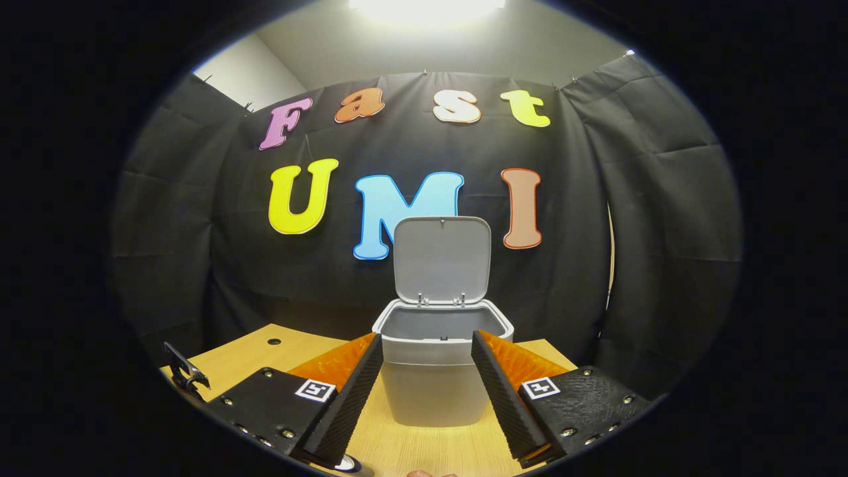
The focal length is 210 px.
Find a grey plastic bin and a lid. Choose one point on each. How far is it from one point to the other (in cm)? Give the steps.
Grey plastic bin: pixel (428, 322), depth ~ 41.8 cm
Lid: pixel (442, 244), depth ~ 40.0 cm
Difference in the image plane ~ 18.9 cm
Depth difference = 41.8 - 40.0 = 1.8 cm
Total distance = sqrt(difference in the image plane**2 + depth difference**2) = sqrt(18.9**2 + 1.8**2) = 19.0 cm
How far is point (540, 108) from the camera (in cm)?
60.4
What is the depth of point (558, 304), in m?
0.642
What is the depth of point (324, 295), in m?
0.640
